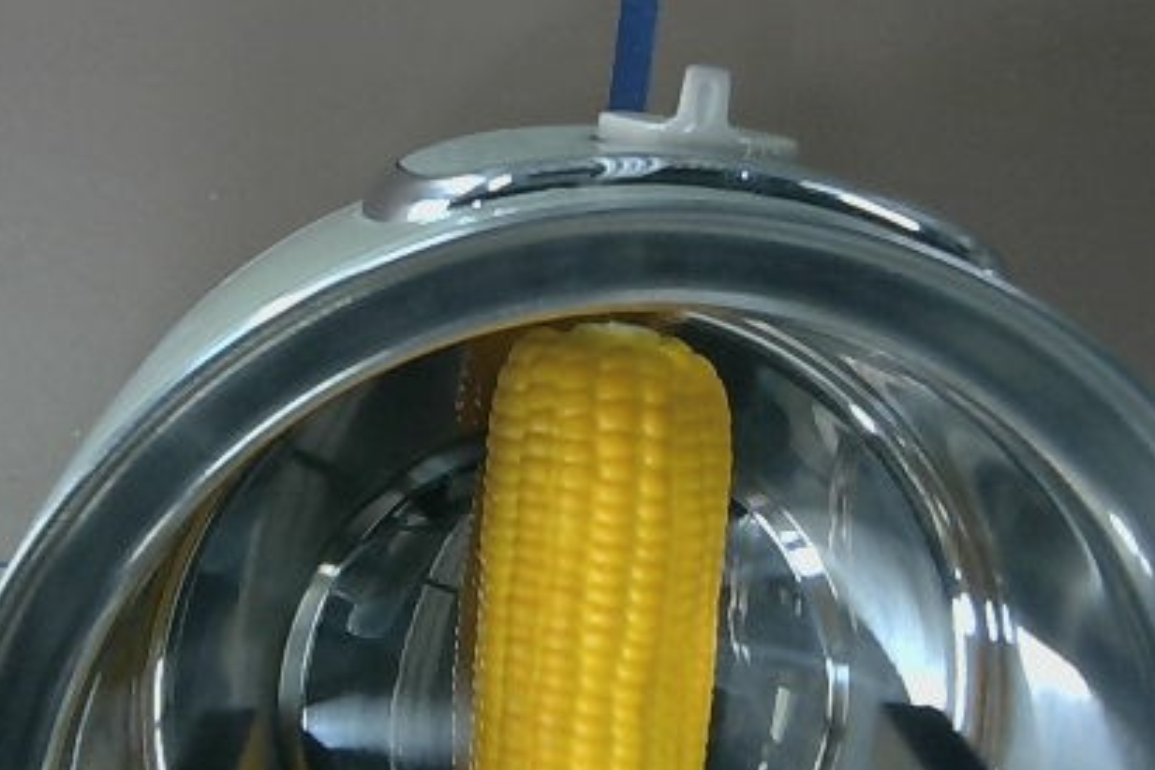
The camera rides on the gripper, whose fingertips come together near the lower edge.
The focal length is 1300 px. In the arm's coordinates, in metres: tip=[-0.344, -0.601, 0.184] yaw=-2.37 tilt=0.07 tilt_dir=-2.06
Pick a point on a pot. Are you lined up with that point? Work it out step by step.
Pot: pixel (979, 529)
Spot straight below the gripper: (491, 551)
Gap right in the image ≈ 0.104 m
Gap up in the image ≈ -0.002 m
Image right, in the arm's axes = (cos(yaw), sin(yaw)) = (cos(-2.37), sin(-2.37)) = (-0.717, -0.697)
Image up, in the arm's axes = (-sin(yaw), cos(yaw)) = (0.697, -0.717)
Move = gap right × image right + gap up × image up = 0.104 × (-0.717, -0.697) + (-0.002) × (0.697, -0.717) = (-0.076, -0.071) m
New position = tip + move = (-0.344, -0.601) + (-0.076, -0.071) = (-0.420, -0.672) m
Length of the move = √((-0.076)² + (-0.071)²) = 0.104 m
Lined up (within 0.02 m)? 0.104 ≥ 0.02, so no
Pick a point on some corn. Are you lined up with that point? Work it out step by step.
Corn: pixel (611, 451)
Spot straight below the gripper: (491, 551)
Gap right in the image ≈ 0.022 m
Gap up in the image ≈ 0.020 m
Image right, in the arm's axes = (cos(yaw), sin(yaw)) = (cos(-2.37), sin(-2.37)) = (-0.717, -0.697)
Image up, in the arm's axes = (-sin(yaw), cos(yaw)) = (0.697, -0.717)
Move = gap right × image right + gap up × image up = 0.022 × (-0.717, -0.697) + 0.020 × (0.697, -0.717) = (-0.002, -0.030) m
New position = tip + move = (-0.344, -0.601) + (-0.002, -0.030) = (-0.346, -0.631) m
Length of the move = √((-0.002)² + (-0.030)²) = 0.030 m
Lined up (within 0.02 m)? 0.030 ≥ 0.02, so no
